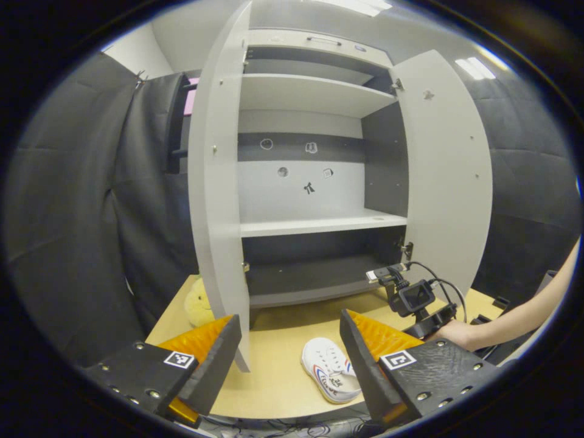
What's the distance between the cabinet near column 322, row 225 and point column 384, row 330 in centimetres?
34.2
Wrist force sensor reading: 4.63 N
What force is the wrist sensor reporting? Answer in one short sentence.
The wrist sensor is reporting a force of 4.63 N.
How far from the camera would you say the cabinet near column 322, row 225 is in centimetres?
43.3
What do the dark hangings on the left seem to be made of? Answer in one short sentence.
They seem to be made of black fabric.
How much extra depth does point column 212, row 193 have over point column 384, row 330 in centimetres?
8.3
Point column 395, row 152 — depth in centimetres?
51.8
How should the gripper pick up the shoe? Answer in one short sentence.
Grip it gently by its sides so that it isn't crushed, then lift it slowly.
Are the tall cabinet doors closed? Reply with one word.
No
